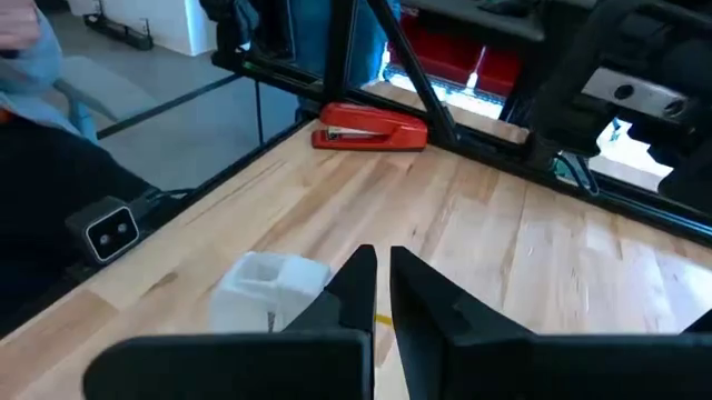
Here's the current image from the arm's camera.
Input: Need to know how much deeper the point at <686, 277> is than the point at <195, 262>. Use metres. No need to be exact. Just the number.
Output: 0.08
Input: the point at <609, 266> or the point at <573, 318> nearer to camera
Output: point at <573, 318>
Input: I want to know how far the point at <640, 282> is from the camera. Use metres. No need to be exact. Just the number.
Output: 0.42
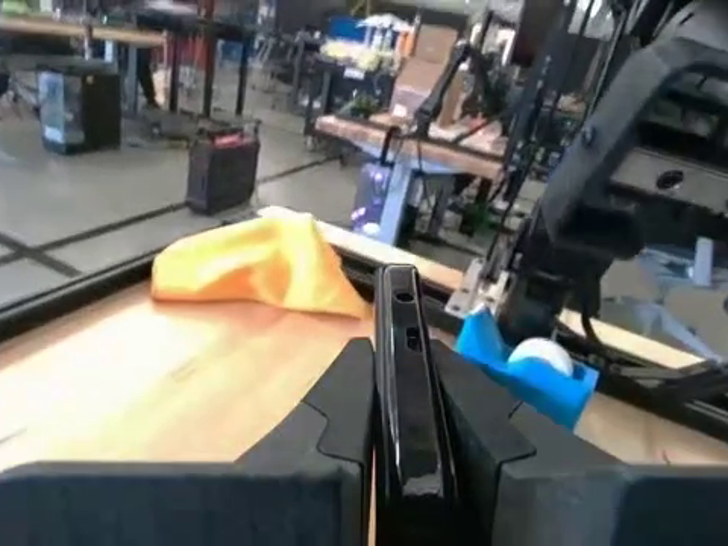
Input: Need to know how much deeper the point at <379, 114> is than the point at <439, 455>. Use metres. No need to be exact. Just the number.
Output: 2.36
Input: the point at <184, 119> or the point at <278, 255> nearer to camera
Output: point at <278, 255>
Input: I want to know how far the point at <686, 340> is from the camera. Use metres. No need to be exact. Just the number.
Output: 2.55
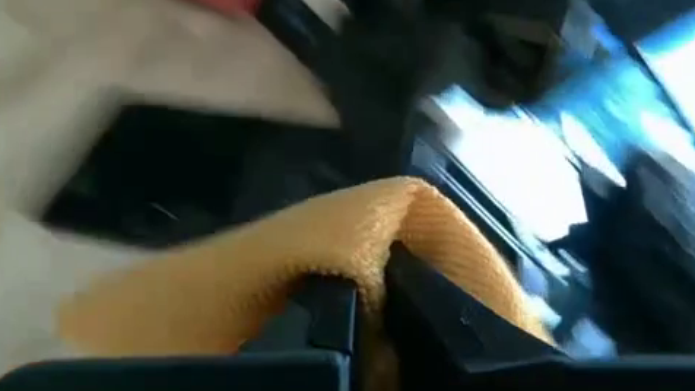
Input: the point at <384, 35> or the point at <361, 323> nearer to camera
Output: point at <361, 323>
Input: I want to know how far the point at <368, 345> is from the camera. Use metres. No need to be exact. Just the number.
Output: 0.08
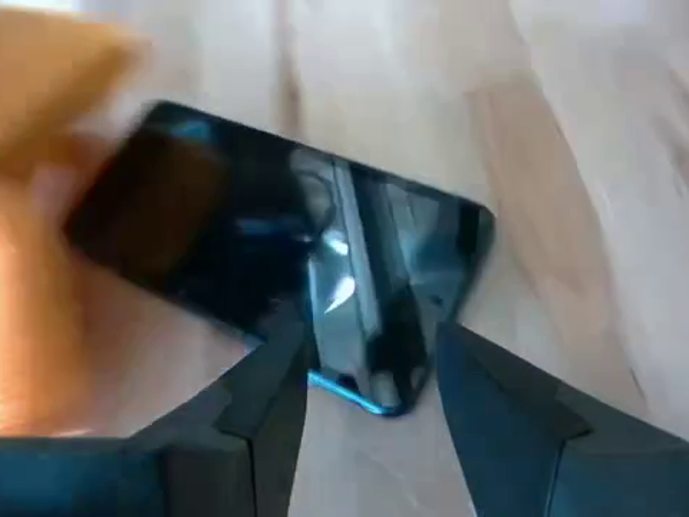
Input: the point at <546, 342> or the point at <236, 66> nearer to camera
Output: point at <546, 342>
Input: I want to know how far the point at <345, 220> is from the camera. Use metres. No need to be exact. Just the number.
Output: 0.16
